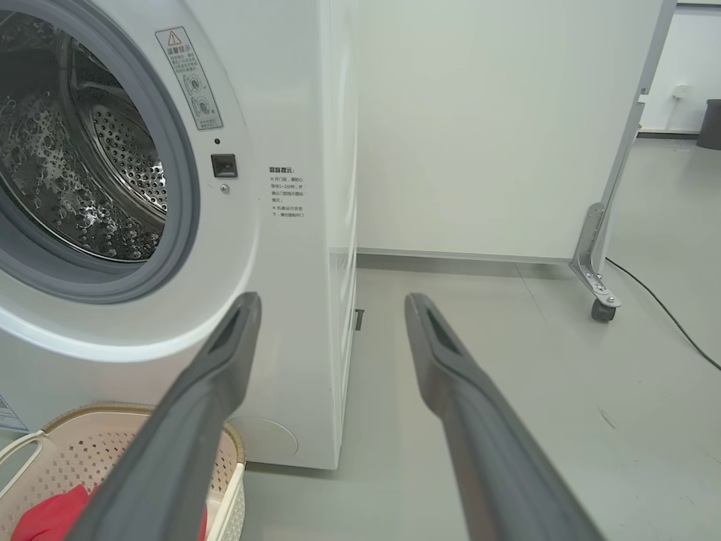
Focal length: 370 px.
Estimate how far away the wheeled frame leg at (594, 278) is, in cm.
84.7
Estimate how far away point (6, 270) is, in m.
0.415
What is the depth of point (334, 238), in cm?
34.8
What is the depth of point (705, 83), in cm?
214.7
